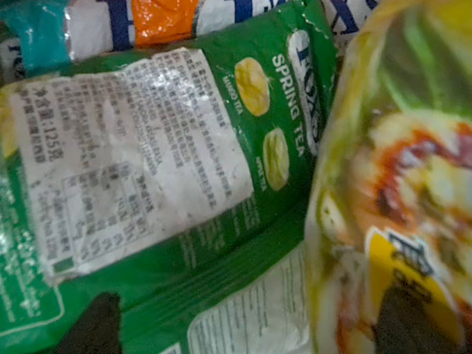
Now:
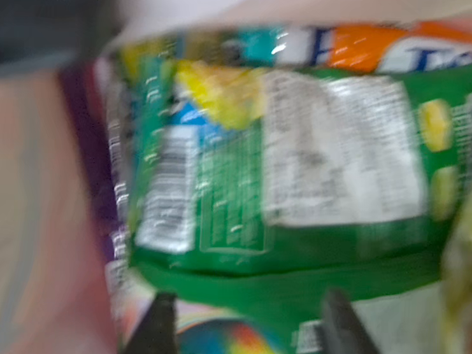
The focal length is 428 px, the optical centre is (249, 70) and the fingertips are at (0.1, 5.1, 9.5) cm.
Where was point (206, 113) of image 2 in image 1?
out of view
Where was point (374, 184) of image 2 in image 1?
[194, 177]
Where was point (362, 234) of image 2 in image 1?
[187, 243]
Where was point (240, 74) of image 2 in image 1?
out of view
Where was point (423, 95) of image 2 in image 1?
[235, 54]
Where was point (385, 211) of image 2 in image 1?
[212, 205]
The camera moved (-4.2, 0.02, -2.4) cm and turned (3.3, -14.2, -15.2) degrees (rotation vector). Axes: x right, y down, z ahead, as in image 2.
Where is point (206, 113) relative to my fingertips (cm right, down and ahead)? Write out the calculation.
Same point in image 1: out of view, so can't triangulate
Depth by eye ≈ 13.6 cm
Right of the camera = (x - centre x) * depth / focal length = (206 - 249) * 13.6 / 428 = -1.4 cm
Down from the camera = (y - centre y) * depth / focal length = (113 - 70) * 13.6 / 428 = 1.4 cm
From the fingertips = (right, down, depth) - fingertips = (-1.4, 1.4, 13.6) - (0.1, 5.1, 9.5) = (-1.5, -3.7, 4.1) cm
Would closing now pinch that exact spot? no
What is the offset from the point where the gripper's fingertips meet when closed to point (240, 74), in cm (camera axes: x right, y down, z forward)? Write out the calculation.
Same point in image 1: out of view, so can't triangulate
Depth by eye ≈ 14.4 cm
Right of the camera = (x - centre x) * depth / focal length = (240 - 249) * 14.4 / 428 = -0.3 cm
Down from the camera = (y - centre y) * depth / focal length = (74 - 70) * 14.4 / 428 = 0.1 cm
From the fingertips = (right, down, depth) - fingertips = (-0.3, 0.1, 14.4) - (0.1, 5.1, 9.5) = (-0.4, -5.0, 4.9) cm
Would closing now pinch that exact spot? no
